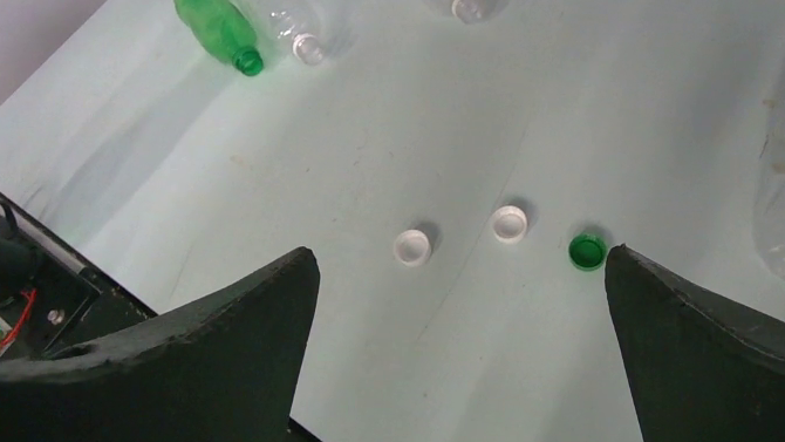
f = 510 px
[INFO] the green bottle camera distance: 565 mm
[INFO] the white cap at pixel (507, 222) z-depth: 438 mm
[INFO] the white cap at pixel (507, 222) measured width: 32 mm
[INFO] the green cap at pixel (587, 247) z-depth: 415 mm
